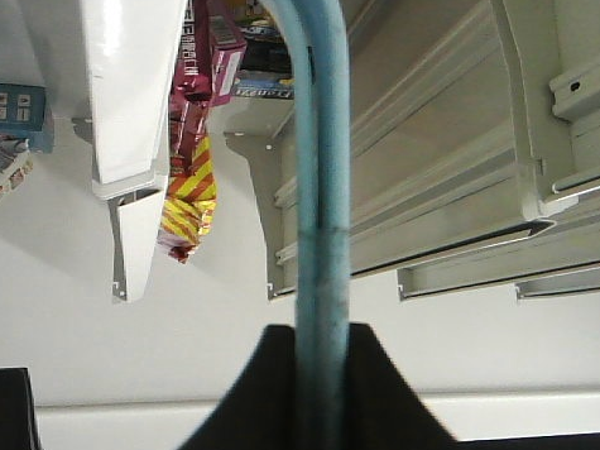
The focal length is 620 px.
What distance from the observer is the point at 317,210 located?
0.098m

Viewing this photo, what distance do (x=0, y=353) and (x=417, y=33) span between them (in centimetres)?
99.1

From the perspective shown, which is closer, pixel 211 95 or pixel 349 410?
pixel 349 410

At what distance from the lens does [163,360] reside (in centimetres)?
129.3

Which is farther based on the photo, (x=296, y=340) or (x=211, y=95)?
(x=211, y=95)

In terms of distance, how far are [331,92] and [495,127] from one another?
461 mm

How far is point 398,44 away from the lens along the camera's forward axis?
2.309 feet

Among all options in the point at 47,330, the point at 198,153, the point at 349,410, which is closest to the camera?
the point at 349,410

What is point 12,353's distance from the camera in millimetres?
1213

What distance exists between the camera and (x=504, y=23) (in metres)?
0.444

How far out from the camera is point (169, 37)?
0.211 metres

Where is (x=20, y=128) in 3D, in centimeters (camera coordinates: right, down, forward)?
(-46.0, -16.0, 104.0)

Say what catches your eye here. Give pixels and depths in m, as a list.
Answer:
- blue handle (317, 123): 0.096 m

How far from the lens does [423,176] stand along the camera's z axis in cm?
64.9

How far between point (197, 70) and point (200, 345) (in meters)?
0.903

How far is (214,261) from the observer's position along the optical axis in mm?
1336

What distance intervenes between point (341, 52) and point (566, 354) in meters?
1.659

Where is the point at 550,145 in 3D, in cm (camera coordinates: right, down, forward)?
(18.0, -5.7, 44.0)
